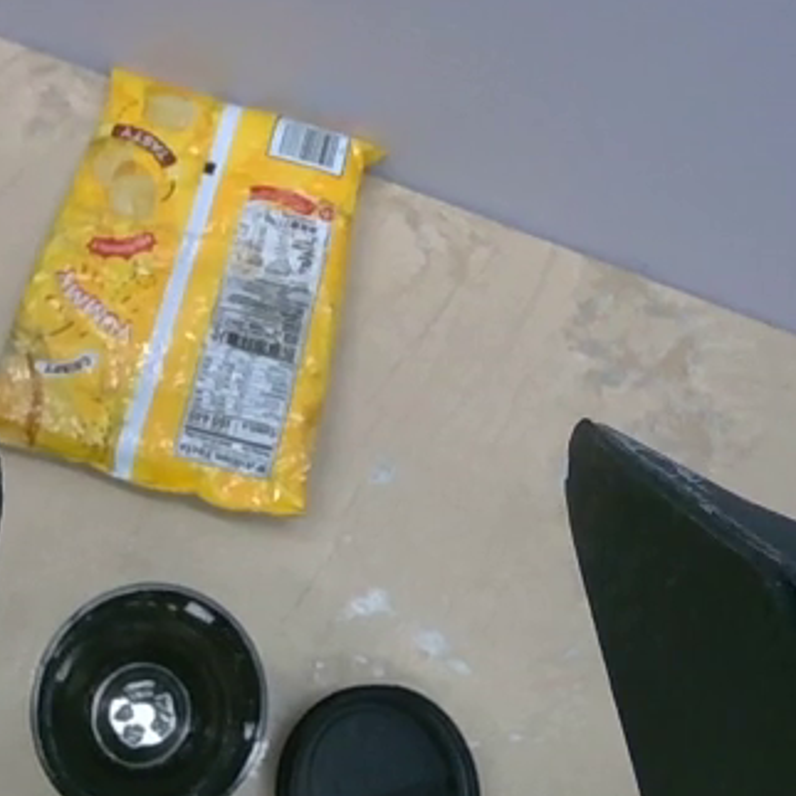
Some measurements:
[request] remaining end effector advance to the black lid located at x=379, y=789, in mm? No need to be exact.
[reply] 38
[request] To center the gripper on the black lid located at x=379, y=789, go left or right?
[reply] right
